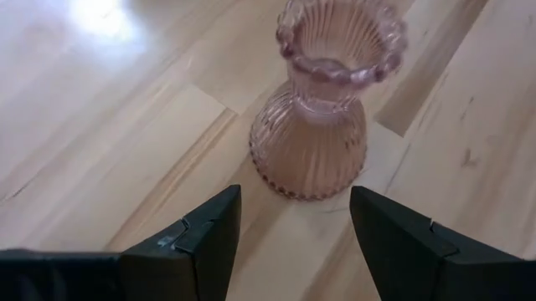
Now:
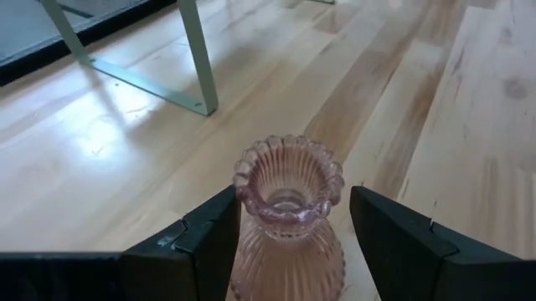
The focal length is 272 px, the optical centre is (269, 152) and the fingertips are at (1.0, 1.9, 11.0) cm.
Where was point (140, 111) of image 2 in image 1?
out of view
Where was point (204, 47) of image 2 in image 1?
out of view
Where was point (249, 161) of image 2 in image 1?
[294, 14]
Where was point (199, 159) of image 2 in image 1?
[221, 31]
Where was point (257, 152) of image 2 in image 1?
[304, 4]
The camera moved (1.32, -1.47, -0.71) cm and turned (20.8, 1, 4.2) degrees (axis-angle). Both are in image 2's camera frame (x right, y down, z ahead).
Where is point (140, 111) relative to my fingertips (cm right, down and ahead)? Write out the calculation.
In image 1: out of view, so can't triangulate
Depth ≈ 26.5 cm
Right of the camera ≈ -12.7 cm
Down from the camera ≈ -4.1 cm
Offset = (right, down, depth) - fingertips = (-12.7, -4.1, 26.5) - (1.0, 1.9, 11.0) = (-13.7, -6.0, 15.5) cm
Is that point where the fingertips would close? no
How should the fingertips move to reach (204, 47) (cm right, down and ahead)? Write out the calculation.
In image 1: out of view, so can't triangulate
Depth ≈ 21.6 cm
Right of the camera ≈ -5.2 cm
Down from the camera ≈ -8.5 cm
Offset = (right, down, depth) - fingertips = (-5.2, -8.5, 21.6) - (1.0, 1.9, 11.0) = (-6.2, -10.4, 10.6) cm
Is that point where the fingertips would close? no
